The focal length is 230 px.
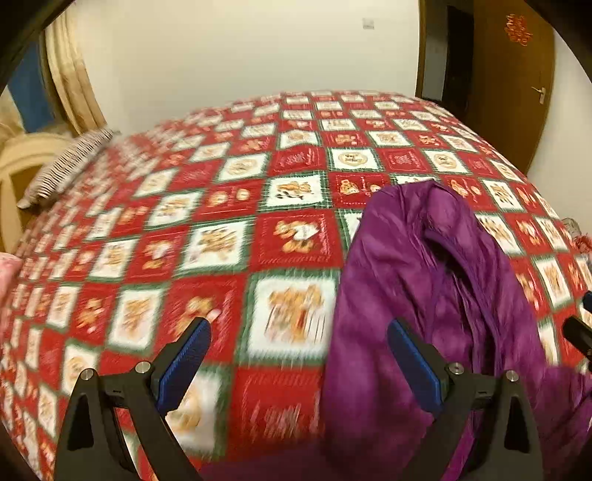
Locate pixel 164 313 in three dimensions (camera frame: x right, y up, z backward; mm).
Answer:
(-138, -61, -201)

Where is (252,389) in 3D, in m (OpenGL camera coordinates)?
(-0.035, -0.104, -0.153)

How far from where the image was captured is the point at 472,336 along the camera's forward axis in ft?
0.461

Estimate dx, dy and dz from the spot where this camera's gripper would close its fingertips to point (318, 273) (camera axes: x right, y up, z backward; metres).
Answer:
(0.019, 0.018, -0.084)

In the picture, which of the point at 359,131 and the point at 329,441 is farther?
the point at 359,131

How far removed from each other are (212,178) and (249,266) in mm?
207

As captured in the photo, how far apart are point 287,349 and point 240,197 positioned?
0.218 meters

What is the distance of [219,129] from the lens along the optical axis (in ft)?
1.693

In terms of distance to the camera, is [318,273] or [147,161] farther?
[147,161]

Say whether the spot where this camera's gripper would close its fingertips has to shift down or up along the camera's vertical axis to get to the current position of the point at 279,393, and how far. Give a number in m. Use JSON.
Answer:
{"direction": "down", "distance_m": 0.071}

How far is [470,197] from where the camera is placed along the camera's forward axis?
26.8 centimetres

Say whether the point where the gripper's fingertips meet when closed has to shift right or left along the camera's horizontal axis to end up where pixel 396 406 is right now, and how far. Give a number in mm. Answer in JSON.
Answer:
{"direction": "right", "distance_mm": 66}

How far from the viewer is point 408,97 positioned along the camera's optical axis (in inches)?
24.69

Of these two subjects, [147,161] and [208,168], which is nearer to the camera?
[208,168]

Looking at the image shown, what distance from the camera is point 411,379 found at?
75 millimetres

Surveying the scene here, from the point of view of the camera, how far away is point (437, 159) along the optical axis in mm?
335

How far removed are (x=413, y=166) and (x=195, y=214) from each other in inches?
13.71

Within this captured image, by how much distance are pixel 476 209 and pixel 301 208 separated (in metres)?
0.257

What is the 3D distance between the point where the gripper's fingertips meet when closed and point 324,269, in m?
0.091

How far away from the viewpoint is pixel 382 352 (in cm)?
13.7

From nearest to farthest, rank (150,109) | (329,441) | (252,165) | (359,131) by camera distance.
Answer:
(329,441) < (252,165) < (359,131) < (150,109)

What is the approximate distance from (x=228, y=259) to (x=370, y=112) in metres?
0.549

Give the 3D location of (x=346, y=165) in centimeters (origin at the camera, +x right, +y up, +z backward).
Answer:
(7.6, 14.1, -33.2)

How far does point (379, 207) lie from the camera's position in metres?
0.205

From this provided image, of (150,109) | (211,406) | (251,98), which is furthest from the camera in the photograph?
(150,109)

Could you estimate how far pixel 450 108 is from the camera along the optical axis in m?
2.207

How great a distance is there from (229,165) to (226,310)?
27.6cm
